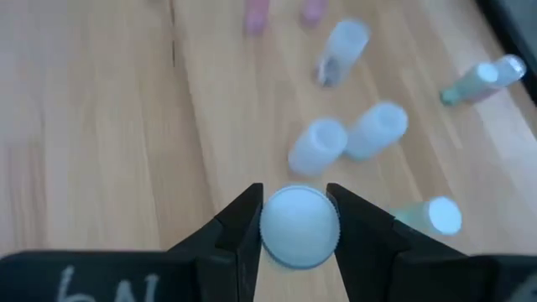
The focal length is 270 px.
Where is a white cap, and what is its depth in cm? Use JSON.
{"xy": [299, 225], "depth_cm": 8.8}
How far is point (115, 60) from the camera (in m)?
0.31
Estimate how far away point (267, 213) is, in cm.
8.9
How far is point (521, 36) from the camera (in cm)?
40.5
